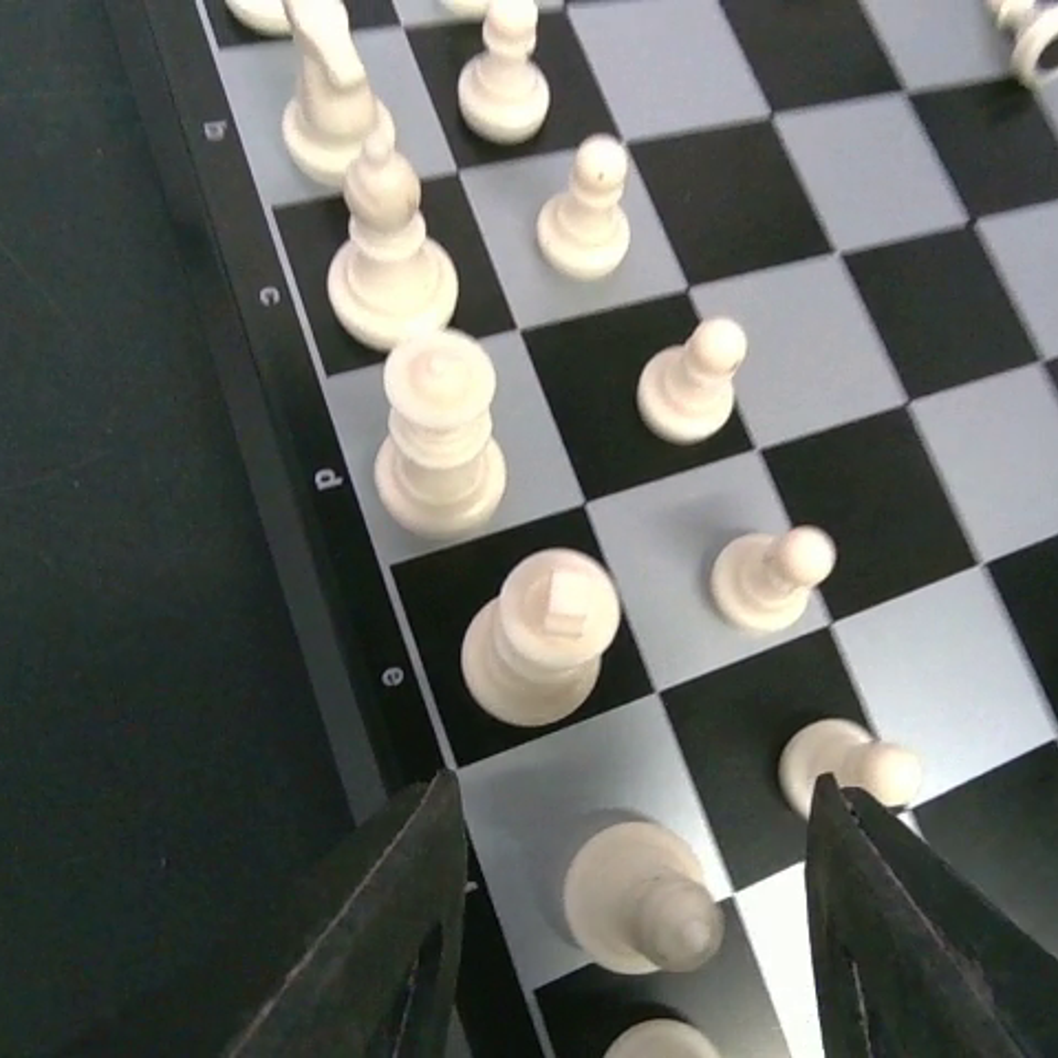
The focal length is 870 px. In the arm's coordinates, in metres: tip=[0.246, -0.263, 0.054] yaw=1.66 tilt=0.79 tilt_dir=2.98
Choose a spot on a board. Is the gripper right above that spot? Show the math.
Board: at (1039, 318)
Where the gripper would land: (589, 827)
Error right in the image ≈ 0.087 m
Error up in the image ≈ 0.095 m
Image right, in the arm's axes = (cos(yaw), sin(yaw)) = (cos(1.66), sin(1.66)) = (-0.089, 0.996)
Image up, in the arm's axes = (-sin(yaw), cos(yaw)) = (-0.996, -0.089)
Move = error right × image right + error up × image up = 0.087 × (-0.089, 0.996) + 0.095 × (-0.996, -0.089) = (-0.102, 0.078) m
Goal = tip + move = (0.246, -0.263) + (-0.102, 0.078) = (0.144, -0.185) m
Distance to move = √((-0.102)² + 0.078²) = 0.128 m
Lined up (within 0.02 m)? 0.128 ≥ 0.02, so no
